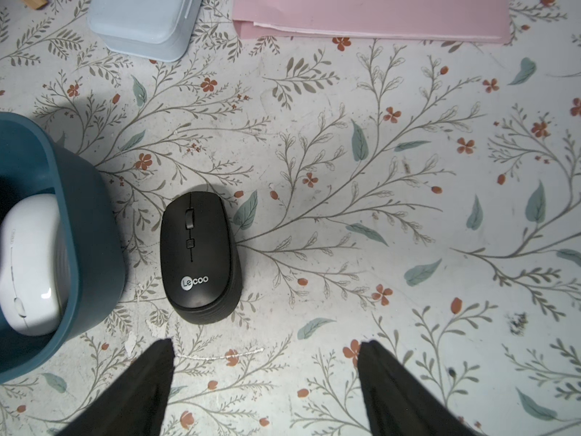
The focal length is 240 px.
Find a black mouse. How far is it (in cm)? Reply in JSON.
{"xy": [200, 259], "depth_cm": 18.1}
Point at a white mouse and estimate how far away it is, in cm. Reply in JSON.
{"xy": [33, 273], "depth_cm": 18.9}
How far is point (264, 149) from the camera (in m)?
0.219
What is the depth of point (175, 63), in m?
0.239
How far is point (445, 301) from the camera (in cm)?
18.9
